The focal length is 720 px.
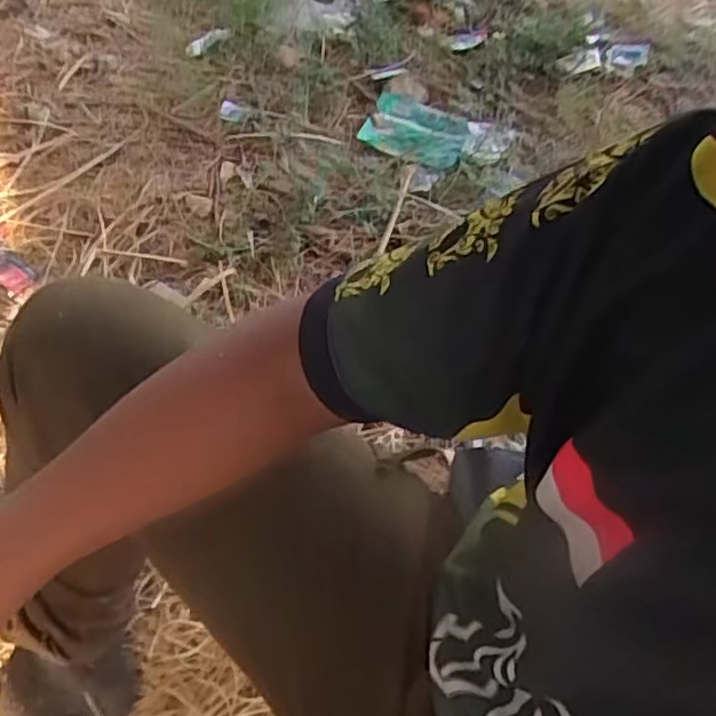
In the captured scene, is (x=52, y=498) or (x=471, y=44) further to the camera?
(x=471, y=44)

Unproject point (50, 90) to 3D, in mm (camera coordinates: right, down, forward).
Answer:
(-507, -441, 1190)

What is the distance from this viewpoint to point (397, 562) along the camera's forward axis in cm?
45.1

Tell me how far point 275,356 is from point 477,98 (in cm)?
89.0

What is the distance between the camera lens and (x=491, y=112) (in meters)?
1.132

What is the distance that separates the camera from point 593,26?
48.57 inches

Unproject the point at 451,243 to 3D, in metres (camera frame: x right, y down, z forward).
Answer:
(0.042, -0.051, 0.321)

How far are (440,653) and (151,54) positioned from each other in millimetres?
1167

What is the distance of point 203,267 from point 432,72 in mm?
517

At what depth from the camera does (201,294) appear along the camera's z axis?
975mm

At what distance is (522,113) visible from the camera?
1137 millimetres

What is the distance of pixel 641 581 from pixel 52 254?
995mm

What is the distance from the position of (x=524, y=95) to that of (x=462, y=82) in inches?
4.20

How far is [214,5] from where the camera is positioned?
129.3 centimetres

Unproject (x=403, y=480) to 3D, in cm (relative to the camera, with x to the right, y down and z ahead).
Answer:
(3.0, 8.2, 47.9)

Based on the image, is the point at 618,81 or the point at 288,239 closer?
the point at 288,239

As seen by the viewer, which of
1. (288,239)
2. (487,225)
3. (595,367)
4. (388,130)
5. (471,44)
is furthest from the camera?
(471,44)

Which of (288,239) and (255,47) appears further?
(255,47)

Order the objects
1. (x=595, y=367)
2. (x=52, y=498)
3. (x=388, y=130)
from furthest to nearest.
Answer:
(x=388, y=130) → (x=52, y=498) → (x=595, y=367)

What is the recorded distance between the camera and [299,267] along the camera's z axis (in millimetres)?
1006

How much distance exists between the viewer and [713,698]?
0.207m

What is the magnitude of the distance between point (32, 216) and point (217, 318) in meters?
0.346

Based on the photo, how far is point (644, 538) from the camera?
0.235 metres
